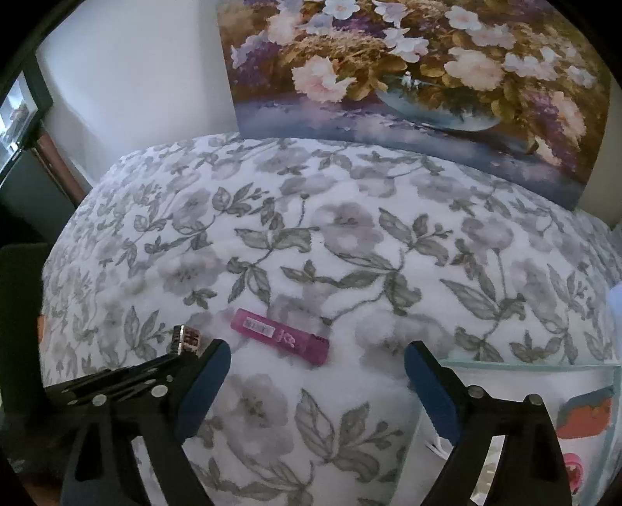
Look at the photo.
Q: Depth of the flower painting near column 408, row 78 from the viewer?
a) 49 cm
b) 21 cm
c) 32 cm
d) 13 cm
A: b
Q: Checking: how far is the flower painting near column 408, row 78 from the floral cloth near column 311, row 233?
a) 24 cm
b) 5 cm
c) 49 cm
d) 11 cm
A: a
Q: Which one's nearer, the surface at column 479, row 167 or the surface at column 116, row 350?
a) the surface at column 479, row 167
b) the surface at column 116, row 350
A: b
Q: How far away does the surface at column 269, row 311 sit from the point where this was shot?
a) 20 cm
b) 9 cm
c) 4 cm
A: a
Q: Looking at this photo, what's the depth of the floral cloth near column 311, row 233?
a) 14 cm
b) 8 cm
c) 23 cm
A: c
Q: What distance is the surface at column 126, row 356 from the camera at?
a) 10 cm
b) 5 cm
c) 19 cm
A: c
